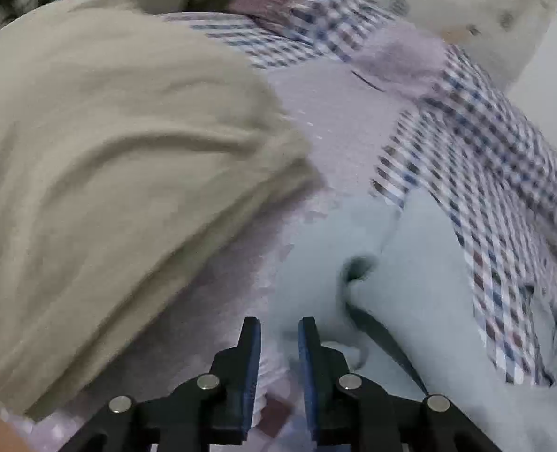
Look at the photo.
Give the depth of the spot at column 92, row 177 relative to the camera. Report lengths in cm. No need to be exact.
roughly 14 cm
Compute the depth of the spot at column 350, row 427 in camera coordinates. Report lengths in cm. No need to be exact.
roughly 6 cm
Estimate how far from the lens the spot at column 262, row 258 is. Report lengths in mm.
roughly 216 mm
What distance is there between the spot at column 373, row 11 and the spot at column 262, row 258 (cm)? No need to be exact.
roughly 96 cm
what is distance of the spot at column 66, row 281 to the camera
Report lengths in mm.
roughly 112 mm
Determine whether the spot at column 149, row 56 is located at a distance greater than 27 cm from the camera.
nope
